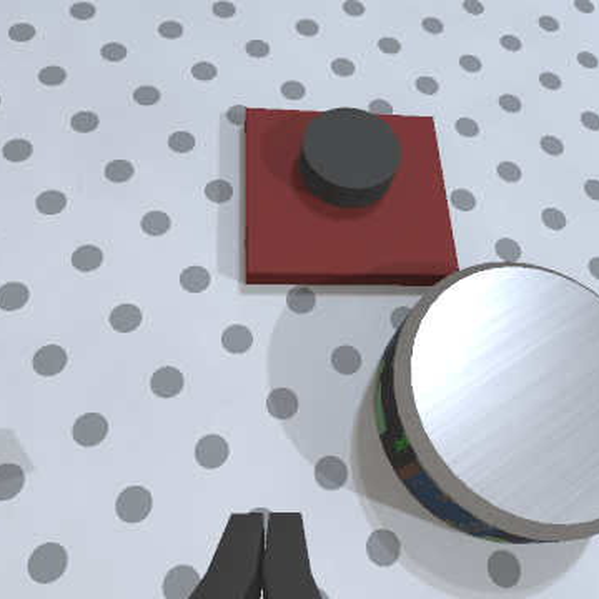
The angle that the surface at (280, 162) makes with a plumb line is 90°.
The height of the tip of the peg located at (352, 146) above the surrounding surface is 13 mm.
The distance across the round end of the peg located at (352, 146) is 37 mm.
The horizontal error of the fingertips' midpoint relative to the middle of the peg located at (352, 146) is 137 mm.
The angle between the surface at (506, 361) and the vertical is 90°.
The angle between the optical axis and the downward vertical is 25°.
